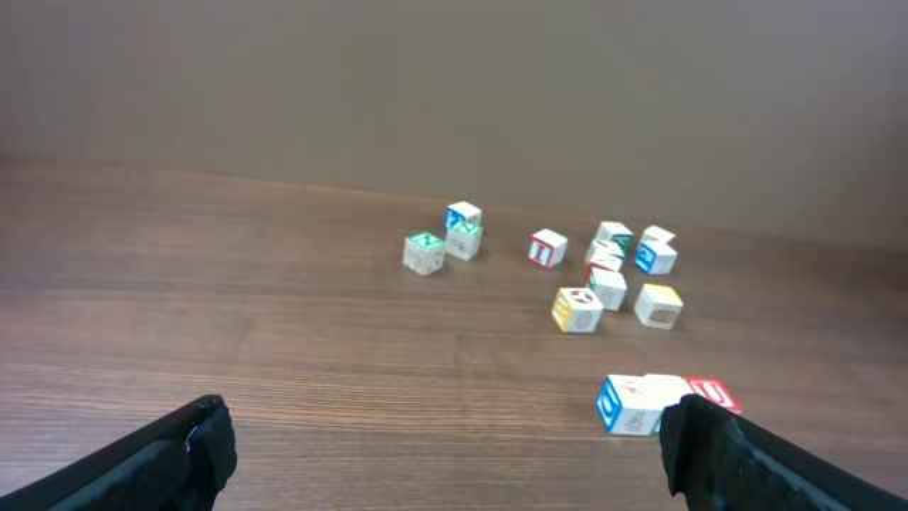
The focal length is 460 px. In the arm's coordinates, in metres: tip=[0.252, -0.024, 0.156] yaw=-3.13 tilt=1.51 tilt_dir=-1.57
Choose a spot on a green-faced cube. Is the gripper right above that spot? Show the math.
Green-faced cube: at (423, 247)
Where the gripper would land: below the image
Gap right in the image ≈ -0.008 m
Gap up in the image ≈ 0.326 m
Image right, in the arm's axes = (cos(yaw), sin(yaw)) = (cos(-3.13), sin(-3.13)) = (-1.000, -0.012)
Image up, in the arm's axes = (-sin(yaw), cos(yaw)) = (0.012, -1.000)
Move = gap right · image right + gap up · image up = -0.008 · (-1.000, -0.012) + 0.326 · (0.012, -1.000) = (0.012, -0.326) m
Target = tip + move = (0.252, -0.024) + (0.012, -0.326) = (0.264, -0.350) m
Length of the move = √(0.012² + (-0.326)²) = 0.326 m
Lined up (within 0.02 m)? 0.326 ≥ 0.02, so no
